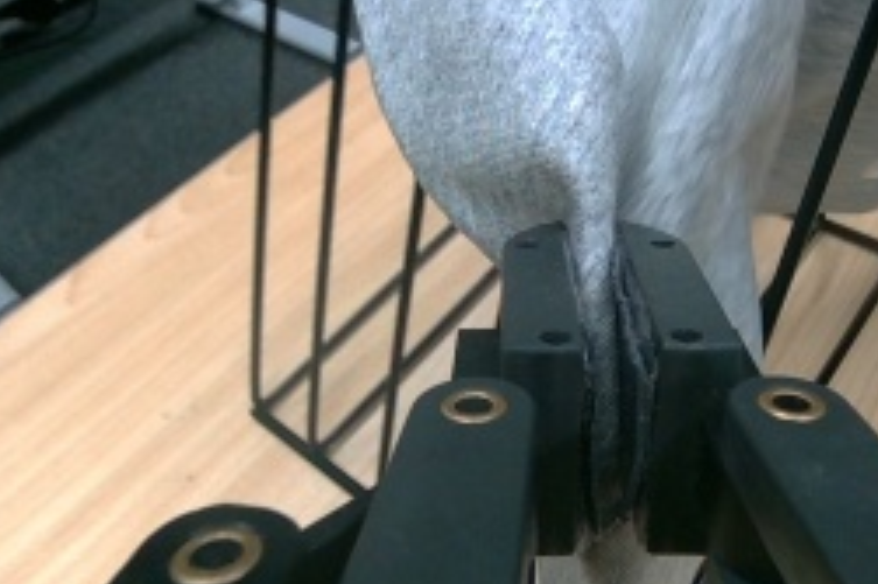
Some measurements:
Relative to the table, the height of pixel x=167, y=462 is 0 mm.
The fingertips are 143 mm off the table.
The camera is 232 mm above the table.
